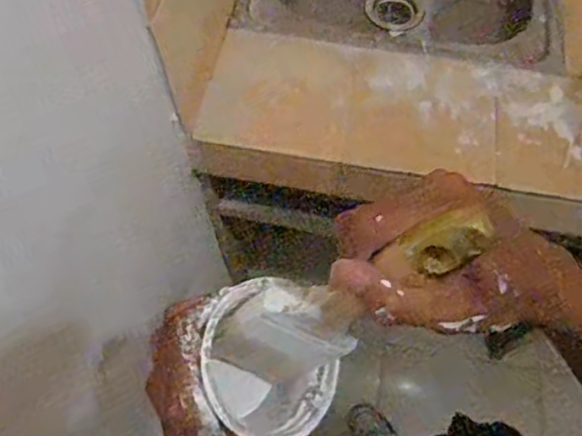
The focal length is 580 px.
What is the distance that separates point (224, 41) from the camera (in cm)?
82.2

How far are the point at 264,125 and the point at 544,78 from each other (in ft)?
1.309

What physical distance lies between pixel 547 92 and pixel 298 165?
364 millimetres

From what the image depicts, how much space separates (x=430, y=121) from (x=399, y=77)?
83 mm

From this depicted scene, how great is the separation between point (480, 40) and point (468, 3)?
0.068 meters

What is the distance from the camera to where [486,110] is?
76.8 cm

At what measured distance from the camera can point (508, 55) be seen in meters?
0.793

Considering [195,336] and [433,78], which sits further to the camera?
[433,78]

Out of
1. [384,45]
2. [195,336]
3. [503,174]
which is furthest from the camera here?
[384,45]

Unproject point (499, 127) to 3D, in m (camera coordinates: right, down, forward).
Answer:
(0.282, -0.122, 0.764)

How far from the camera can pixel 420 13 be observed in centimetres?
100.4

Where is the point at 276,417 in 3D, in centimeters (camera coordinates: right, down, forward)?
(-0.9, 12.9, 41.0)

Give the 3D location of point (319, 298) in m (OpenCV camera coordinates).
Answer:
(0.015, 0.040, 0.310)

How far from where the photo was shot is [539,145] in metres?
0.749

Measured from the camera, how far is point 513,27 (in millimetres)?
877

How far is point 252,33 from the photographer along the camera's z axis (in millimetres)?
839

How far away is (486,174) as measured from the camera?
740 mm

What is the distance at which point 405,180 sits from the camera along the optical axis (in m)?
0.730

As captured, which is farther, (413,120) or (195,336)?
(413,120)

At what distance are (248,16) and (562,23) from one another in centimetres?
47.8

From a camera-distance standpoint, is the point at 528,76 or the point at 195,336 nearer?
the point at 195,336

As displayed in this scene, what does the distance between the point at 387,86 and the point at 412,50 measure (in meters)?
0.077

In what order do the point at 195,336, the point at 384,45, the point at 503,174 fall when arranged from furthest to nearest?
the point at 384,45
the point at 503,174
the point at 195,336
